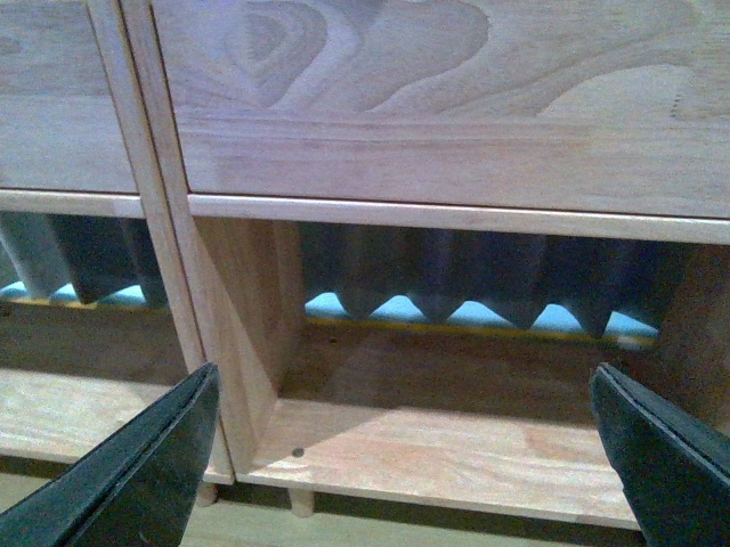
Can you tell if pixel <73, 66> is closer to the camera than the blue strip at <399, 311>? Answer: Yep
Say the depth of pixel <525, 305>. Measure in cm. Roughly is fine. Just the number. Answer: 75
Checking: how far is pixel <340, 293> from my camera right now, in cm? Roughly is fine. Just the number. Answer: 79
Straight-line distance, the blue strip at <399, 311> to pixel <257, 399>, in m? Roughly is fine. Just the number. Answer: 0.33
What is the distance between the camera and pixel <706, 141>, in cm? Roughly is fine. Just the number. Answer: 29
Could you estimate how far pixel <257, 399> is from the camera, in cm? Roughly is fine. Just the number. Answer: 56
